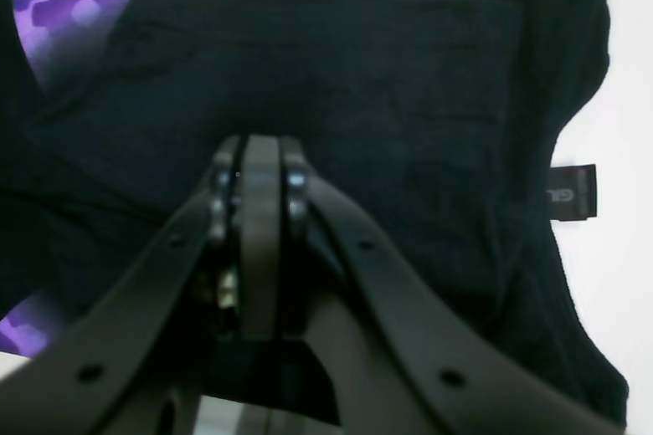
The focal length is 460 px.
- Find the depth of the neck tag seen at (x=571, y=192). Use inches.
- 7 inches.
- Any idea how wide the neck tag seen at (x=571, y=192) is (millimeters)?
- 19 millimeters.
